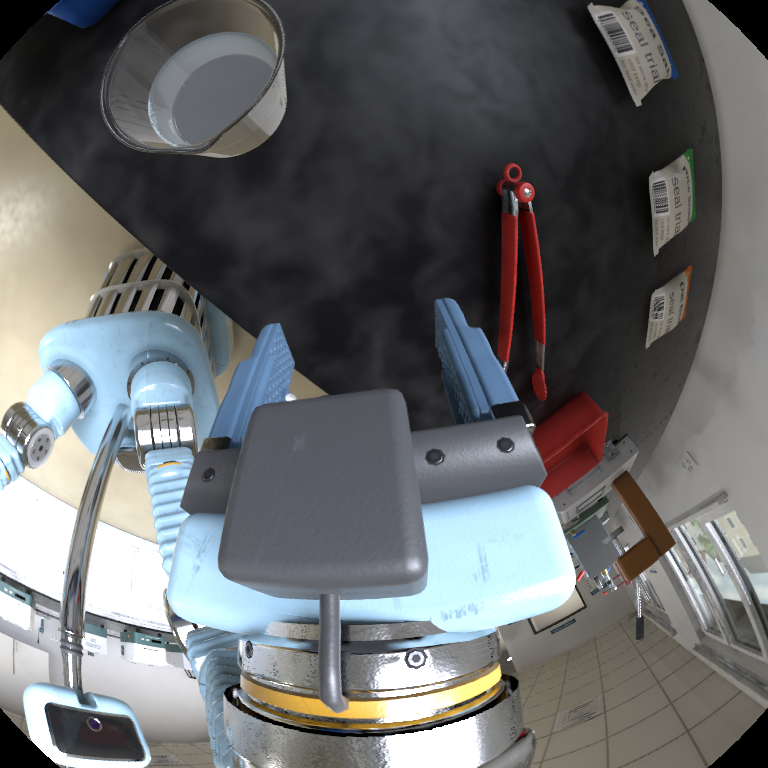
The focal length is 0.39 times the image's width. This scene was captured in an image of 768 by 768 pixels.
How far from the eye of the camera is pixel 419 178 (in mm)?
176

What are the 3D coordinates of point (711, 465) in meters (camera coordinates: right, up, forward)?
(1.234, -0.307, 0.624)

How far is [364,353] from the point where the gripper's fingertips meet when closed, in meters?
0.10

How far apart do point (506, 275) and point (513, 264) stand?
16 mm

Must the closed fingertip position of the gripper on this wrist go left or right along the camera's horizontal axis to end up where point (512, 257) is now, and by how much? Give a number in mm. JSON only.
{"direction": "right", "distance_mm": 114}

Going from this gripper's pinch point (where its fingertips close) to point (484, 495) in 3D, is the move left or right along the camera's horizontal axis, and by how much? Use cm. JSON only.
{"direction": "right", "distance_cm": 3.5}

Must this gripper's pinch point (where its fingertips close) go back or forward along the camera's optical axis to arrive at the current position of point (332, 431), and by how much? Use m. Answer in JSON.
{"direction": "back", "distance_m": 0.105}

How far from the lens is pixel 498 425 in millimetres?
73

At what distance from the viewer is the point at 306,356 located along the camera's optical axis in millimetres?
246

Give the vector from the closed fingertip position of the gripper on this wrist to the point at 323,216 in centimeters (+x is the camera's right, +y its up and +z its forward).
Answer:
(-2.8, 8.5, 2.3)

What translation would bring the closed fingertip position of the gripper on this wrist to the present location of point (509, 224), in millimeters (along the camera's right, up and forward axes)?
(108, 95, 40)

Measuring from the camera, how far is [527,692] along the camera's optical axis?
8.745ft

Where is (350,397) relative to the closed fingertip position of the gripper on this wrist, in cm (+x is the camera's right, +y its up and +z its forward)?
(0.6, -2.9, -9.9)

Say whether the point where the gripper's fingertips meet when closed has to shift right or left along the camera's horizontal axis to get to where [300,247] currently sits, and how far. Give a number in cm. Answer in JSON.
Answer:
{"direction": "left", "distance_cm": 4.5}

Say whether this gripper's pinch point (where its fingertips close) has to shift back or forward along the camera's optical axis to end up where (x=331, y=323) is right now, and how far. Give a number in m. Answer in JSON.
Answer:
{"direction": "forward", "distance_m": 0.078}

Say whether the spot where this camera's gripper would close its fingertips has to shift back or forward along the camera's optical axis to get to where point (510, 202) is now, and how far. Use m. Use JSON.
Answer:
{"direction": "forward", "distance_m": 0.026}

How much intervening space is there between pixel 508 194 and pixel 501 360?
0.536 feet

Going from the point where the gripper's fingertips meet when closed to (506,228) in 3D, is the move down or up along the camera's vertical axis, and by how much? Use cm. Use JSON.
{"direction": "up", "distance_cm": 9.4}

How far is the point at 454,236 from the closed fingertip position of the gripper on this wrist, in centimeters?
12.3
